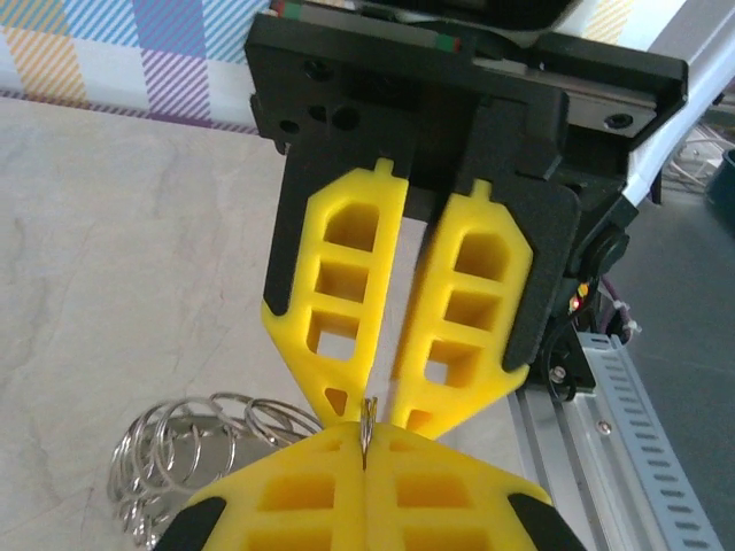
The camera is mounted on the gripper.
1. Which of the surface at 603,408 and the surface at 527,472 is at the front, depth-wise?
The surface at 527,472
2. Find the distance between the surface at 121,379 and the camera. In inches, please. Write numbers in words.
Thirteen inches
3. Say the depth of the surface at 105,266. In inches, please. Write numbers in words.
Sixteen inches
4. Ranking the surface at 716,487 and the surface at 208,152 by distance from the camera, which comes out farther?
The surface at 208,152
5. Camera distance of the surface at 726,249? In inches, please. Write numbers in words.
Twenty-two inches
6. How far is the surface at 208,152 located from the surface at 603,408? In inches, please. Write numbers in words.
Twenty inches
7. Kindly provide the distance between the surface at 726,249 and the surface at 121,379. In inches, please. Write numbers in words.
Twenty-seven inches
